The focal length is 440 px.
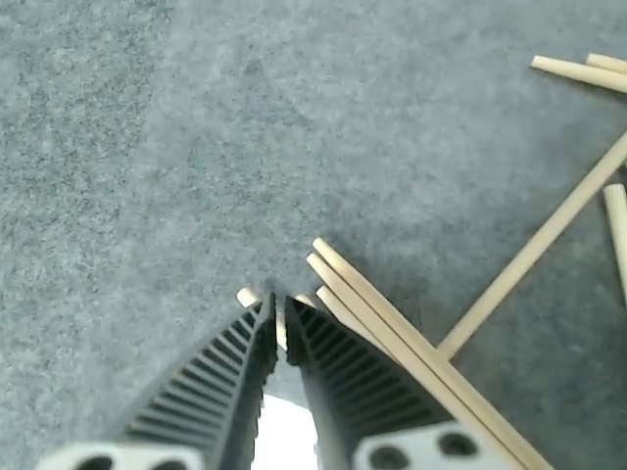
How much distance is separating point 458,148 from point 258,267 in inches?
3.16

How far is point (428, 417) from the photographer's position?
8.2cm

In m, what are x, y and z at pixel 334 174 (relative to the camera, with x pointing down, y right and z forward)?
(-0.021, 0.009, 0.157)

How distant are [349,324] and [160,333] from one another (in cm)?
7.0

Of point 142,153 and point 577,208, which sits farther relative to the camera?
point 142,153

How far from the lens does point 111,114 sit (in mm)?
178

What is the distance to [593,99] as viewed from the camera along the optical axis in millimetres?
144

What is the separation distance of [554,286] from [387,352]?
0.056 metres

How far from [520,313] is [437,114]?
0.071 m

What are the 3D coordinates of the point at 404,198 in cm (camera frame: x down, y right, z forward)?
(-1.2, 3.2, 15.1)

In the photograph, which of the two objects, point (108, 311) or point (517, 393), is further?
point (108, 311)

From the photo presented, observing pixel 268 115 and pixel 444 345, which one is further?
pixel 268 115

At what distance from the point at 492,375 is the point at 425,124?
0.278 feet

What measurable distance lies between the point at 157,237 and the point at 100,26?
0.094 m

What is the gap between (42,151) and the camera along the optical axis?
0.182 m

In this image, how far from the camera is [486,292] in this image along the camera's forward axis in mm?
141

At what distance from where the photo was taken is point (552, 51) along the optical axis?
148mm

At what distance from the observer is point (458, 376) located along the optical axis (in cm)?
13.4

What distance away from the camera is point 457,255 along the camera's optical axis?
0.478ft

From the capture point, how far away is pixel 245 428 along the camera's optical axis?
90mm

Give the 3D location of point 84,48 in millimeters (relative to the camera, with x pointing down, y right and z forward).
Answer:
(-77, -93, 184)
